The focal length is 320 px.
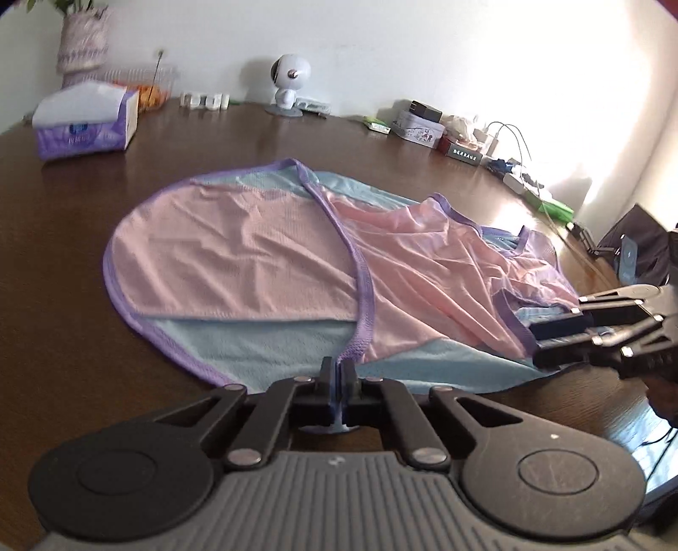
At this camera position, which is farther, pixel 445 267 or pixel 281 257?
pixel 445 267

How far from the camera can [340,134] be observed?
0.557 m

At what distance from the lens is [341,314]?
20.7 cm

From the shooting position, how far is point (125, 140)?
30.8cm

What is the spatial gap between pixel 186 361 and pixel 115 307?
0.064 meters

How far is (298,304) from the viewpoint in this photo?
20.5cm

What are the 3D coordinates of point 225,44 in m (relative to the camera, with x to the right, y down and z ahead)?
(-0.258, -0.549, 0.530)

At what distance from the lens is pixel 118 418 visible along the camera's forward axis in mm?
119

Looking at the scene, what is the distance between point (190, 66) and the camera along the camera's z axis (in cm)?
54.6

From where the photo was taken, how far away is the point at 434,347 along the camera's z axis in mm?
187

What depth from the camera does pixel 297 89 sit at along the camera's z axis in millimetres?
568

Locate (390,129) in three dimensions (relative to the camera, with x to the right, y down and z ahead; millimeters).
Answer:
(133, -397, 728)

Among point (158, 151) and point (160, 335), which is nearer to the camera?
point (160, 335)

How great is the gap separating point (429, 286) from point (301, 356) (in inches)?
4.72

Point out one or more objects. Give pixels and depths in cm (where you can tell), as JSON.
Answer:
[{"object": "pink garment", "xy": [254, 254], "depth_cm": 22.8}, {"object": "dark wooden table", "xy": [64, 254]}, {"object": "purple tissue pack", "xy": [85, 123]}, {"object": "white figurine", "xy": [290, 83], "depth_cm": 54.4}]

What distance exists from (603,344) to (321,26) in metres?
0.771

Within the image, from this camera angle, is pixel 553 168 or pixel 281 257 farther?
pixel 553 168

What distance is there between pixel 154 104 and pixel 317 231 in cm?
50.6
